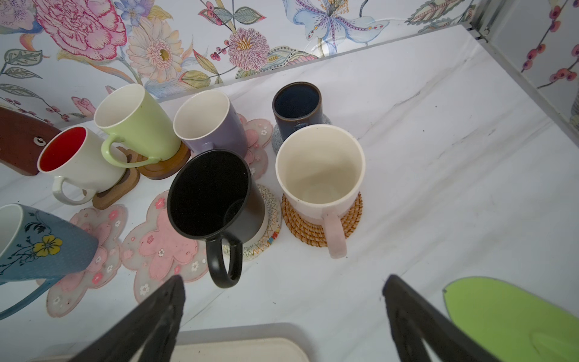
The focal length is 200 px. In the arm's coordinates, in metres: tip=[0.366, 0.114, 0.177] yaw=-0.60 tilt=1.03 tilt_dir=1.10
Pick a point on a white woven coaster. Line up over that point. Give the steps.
White woven coaster: at (269, 231)
Spot straight below the gripper: (311, 295)
Offset right in the image ≈ -0.050 m
Offset up in the image ≈ 0.070 m
Image right, in the arm's axes = (cos(yaw), sin(yaw)) = (cos(-0.60), sin(-0.60)) = (0.825, -0.565)
Image up, in the arm's axes = (-sin(yaw), cos(yaw)) = (0.565, 0.825)
Move = offset right × image right + offset up × image up = -0.050 × (0.825, -0.565) + 0.070 × (0.565, 0.825) = (-0.002, 0.086) m
New position = tip + move = (0.366, 0.114) + (-0.002, 0.086) = (0.364, 0.200) m
Length of the move = √((-0.002)² + 0.086²) = 0.086 m
Lined up before moving (within 0.02 m)? 0.086 ≥ 0.02, so no
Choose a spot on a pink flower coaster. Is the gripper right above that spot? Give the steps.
Pink flower coaster: at (78, 282)
Spot straight below the gripper: (311, 295)
Offset right in the image ≈ -0.345 m
Offset up in the image ≈ 0.021 m
Image right, in the arm's axes = (cos(yaw), sin(yaw)) = (cos(-0.60), sin(-0.60)) = (0.825, -0.565)
Image up, in the arm's axes = (-sin(yaw), cos(yaw)) = (0.565, 0.825)
Move = offset right × image right + offset up × image up = -0.345 × (0.825, -0.565) + 0.021 × (0.565, 0.825) = (-0.273, 0.212) m
New position = tip + move = (0.366, 0.114) + (-0.273, 0.212) = (0.093, 0.326) m
Length of the move = √((-0.273)² + 0.212²) = 0.346 m
Lined up (within 0.02 m)? 0.346 ≥ 0.02, so no
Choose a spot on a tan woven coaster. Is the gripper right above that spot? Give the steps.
Tan woven coaster: at (353, 219)
Spot straight below the gripper: (311, 295)
Offset right in the image ≈ 0.060 m
Offset up in the image ≈ 0.076 m
Image right, in the arm's axes = (cos(yaw), sin(yaw)) = (cos(-0.60), sin(-0.60)) = (0.825, -0.565)
Image up, in the arm's axes = (-sin(yaw), cos(yaw)) = (0.565, 0.825)
Move = offset right × image right + offset up × image up = 0.060 × (0.825, -0.565) + 0.076 × (0.565, 0.825) = (0.092, 0.029) m
New position = tip + move = (0.366, 0.114) + (0.092, 0.029) = (0.458, 0.143) m
Length of the move = √(0.092² + 0.029²) = 0.096 m
Lined up (within 0.02 m)? 0.096 ≥ 0.02, so no
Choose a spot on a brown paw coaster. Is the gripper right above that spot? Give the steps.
Brown paw coaster: at (115, 194)
Spot straight below the gripper: (311, 295)
Offset right in the image ≈ -0.336 m
Offset up in the image ≈ 0.153 m
Image right, in the arm's axes = (cos(yaw), sin(yaw)) = (cos(-0.60), sin(-0.60)) = (0.825, -0.565)
Image up, in the arm's axes = (-sin(yaw), cos(yaw)) = (0.565, 0.825)
Move = offset right × image right + offset up × image up = -0.336 × (0.825, -0.565) + 0.153 × (0.565, 0.825) = (-0.191, 0.316) m
New position = tip + move = (0.366, 0.114) + (-0.191, 0.316) = (0.175, 0.430) m
Length of the move = √((-0.191)² + 0.316²) = 0.369 m
Lined up (within 0.02 m)? 0.369 ≥ 0.02, so no
